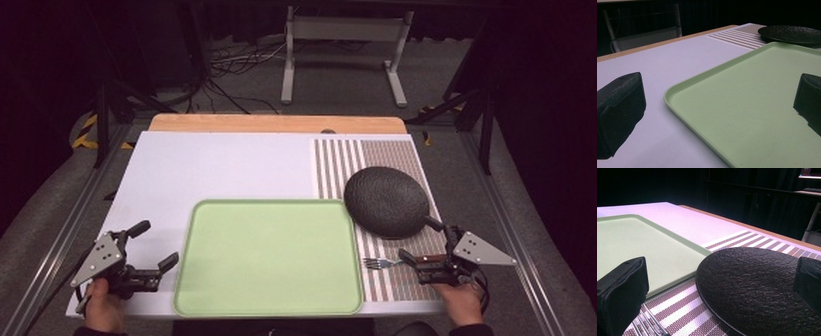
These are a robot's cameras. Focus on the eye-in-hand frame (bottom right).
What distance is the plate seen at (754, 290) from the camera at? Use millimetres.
~209 millimetres
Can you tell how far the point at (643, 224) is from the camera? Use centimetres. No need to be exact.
~44 centimetres
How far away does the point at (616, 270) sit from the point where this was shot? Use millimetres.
~72 millimetres
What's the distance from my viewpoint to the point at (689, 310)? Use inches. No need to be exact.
~7 inches
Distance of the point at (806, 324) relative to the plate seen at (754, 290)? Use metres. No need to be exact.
~0.07 metres
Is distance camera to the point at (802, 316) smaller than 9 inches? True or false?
True
